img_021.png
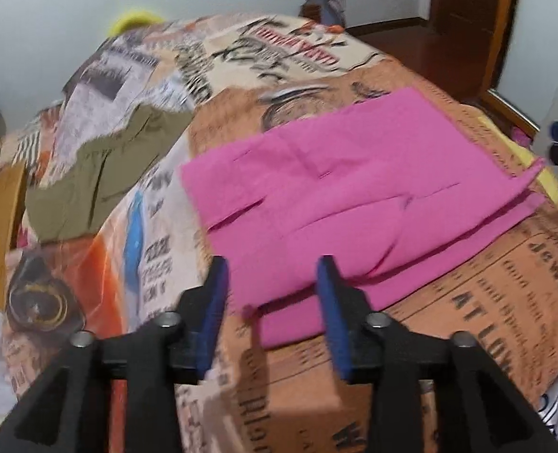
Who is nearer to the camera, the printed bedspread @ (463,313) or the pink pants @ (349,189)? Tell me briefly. It's the printed bedspread.
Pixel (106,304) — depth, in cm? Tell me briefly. Maybe 28.5 cm.
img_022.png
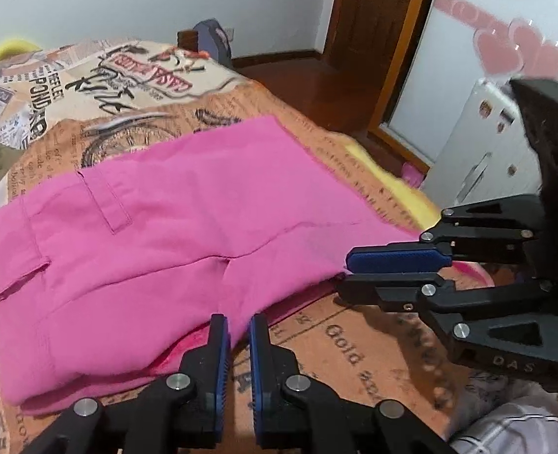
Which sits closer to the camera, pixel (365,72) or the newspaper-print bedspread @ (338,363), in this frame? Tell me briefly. Pretty sure it's the newspaper-print bedspread @ (338,363).
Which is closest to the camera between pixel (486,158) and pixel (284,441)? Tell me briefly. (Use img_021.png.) It looks like pixel (284,441) is nearer.
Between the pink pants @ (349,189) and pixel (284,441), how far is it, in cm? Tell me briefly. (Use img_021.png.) Roughly 17.4 cm.
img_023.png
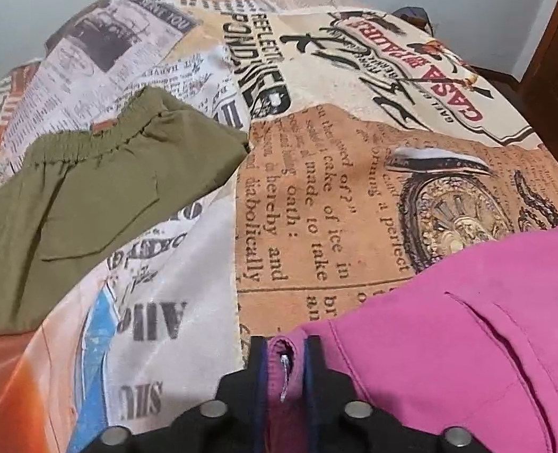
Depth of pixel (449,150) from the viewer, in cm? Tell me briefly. Maybe 23.4 cm.
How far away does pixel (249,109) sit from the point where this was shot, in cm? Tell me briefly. 26.0 cm from the camera.
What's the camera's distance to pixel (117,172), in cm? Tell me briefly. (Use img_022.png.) It's about 20.6 cm away.
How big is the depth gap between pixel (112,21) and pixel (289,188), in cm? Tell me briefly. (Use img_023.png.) Looks like 20.9 cm.
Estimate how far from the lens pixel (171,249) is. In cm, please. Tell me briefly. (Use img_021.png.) 23.4 cm or so.
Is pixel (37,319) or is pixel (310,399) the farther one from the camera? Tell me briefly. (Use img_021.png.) pixel (37,319)
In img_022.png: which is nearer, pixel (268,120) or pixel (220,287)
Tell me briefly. The nearer one is pixel (220,287).
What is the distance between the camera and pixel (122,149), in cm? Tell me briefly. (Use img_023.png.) Around 28.8 cm.
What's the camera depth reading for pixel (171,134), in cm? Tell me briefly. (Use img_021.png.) Pixel (171,134) sits about 42.5 cm away.
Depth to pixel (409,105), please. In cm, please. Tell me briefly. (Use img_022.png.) Depth: 126.4 cm.
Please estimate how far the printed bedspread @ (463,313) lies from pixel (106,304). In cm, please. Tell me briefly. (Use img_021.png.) I'd say 33.6 cm.
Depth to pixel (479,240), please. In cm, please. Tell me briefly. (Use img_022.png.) 14.2 cm, roughly.
